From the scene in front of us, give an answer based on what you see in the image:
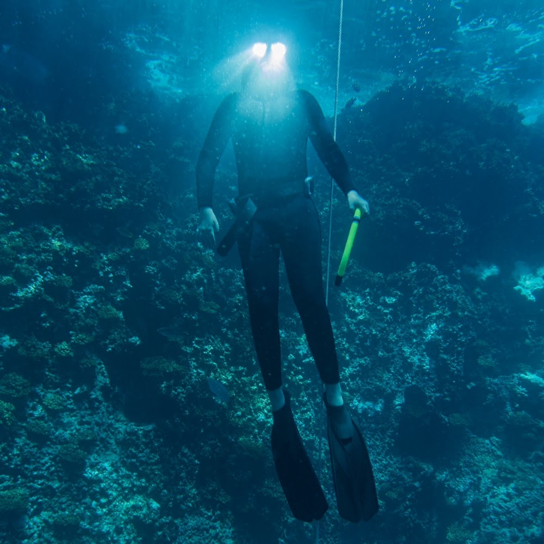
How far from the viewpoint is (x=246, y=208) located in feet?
9.38

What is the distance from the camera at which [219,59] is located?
12.4 m

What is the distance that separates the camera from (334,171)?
9.85ft

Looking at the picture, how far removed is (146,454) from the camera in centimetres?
558

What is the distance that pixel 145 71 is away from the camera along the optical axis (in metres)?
11.3

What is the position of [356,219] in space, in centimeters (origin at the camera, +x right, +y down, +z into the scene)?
(65, -41, 238)

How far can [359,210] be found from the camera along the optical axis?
259cm

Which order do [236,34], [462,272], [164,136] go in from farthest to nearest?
[236,34] > [164,136] > [462,272]

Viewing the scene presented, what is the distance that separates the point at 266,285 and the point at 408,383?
5408mm

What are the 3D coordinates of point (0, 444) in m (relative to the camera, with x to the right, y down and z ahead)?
(-4.48, 2.84, 5.09)

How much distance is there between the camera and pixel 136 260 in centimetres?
679

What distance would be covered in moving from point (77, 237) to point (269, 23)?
10.2 metres

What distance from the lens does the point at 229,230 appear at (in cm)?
299

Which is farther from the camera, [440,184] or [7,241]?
[440,184]

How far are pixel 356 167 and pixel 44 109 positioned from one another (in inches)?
345

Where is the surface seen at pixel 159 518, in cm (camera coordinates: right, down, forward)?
(-192, 421, 528)

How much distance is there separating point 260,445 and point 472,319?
5537 millimetres

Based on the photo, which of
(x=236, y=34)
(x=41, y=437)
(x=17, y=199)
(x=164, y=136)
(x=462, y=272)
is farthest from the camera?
(x=236, y=34)

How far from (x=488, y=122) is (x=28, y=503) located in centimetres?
1436

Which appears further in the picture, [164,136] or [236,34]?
[236,34]

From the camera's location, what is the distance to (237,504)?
5.51 metres

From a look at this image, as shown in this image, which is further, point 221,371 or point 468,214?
point 468,214

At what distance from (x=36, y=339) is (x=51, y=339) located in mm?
225
